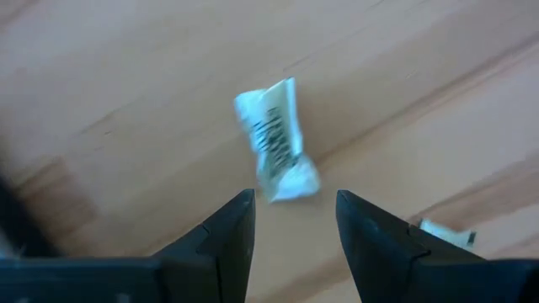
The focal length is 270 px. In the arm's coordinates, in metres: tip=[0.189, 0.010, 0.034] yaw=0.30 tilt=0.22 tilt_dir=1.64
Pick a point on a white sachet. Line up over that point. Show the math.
White sachet: at (287, 173)
Spot straight below the gripper: (289, 184)
Gap right in the picture ~ 0.000 m
Gap up in the picture ~ 0.005 m
Picture right, in the arm's axes = (cos(yaw), sin(yaw)) = (cos(0.30), sin(0.30)) = (0.955, 0.296)
Picture up, in the arm's axes = (-sin(yaw), cos(yaw)) = (-0.296, 0.955)
Move = gap right * picture right + gap up * picture up = 0.000 * (0.955, 0.296) + 0.005 * (-0.296, 0.955) = (-0.001, 0.005) m
New position = tip + move = (0.189, 0.010) + (-0.001, 0.005) = (0.188, 0.015) m
Length of the move = sqrt((-0.001)**2 + 0.005**2) = 0.005 m
Already lined up (within 0.02 m)? 0.005 < 0.02, so yes
